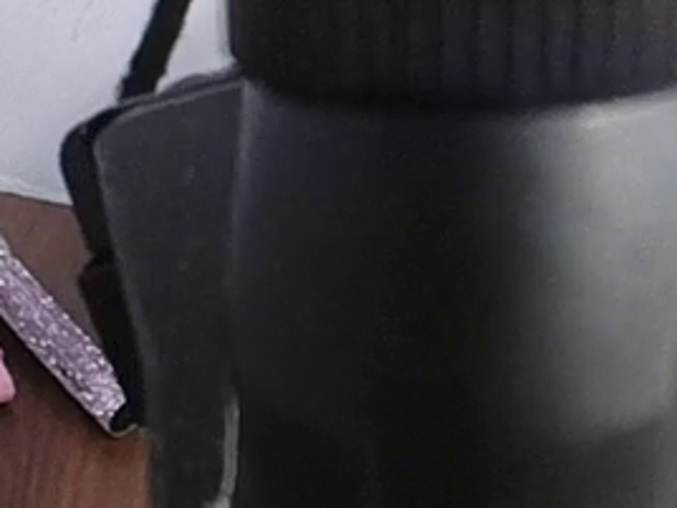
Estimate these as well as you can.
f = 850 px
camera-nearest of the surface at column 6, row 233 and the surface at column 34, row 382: The surface at column 34, row 382
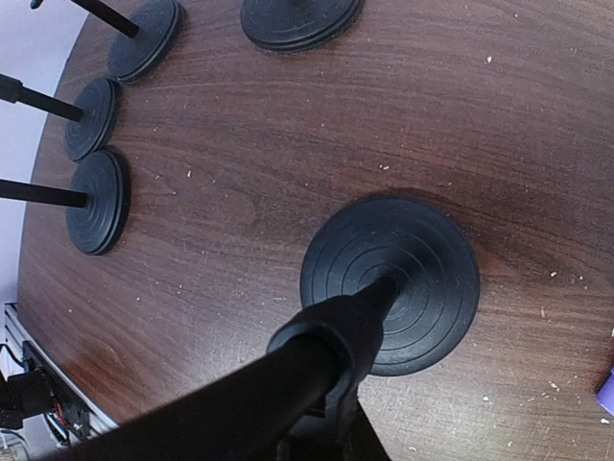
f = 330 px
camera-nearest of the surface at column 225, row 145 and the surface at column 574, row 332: The surface at column 574, row 332
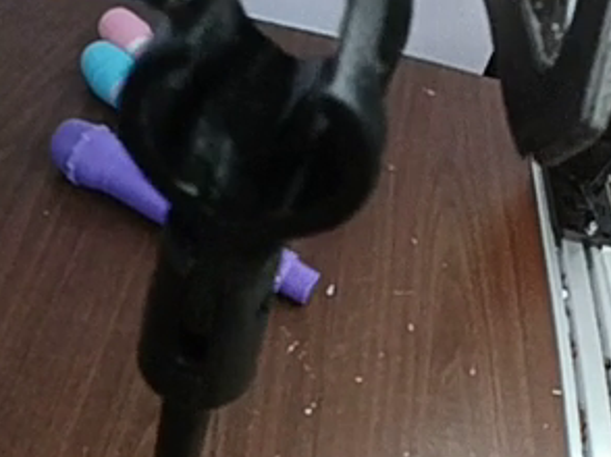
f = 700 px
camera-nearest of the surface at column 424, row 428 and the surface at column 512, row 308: The surface at column 424, row 428
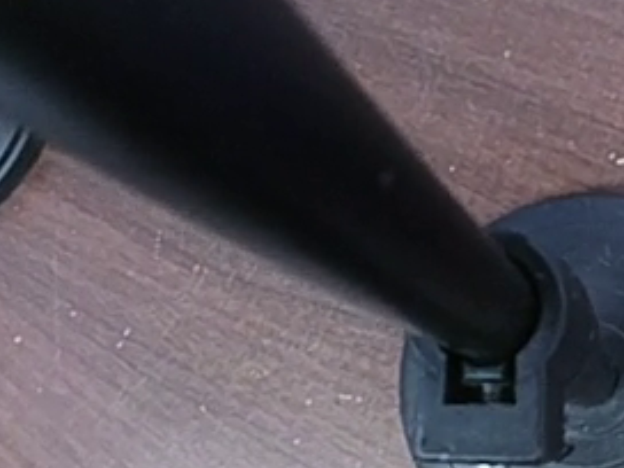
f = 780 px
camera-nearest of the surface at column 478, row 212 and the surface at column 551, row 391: The surface at column 551, row 391
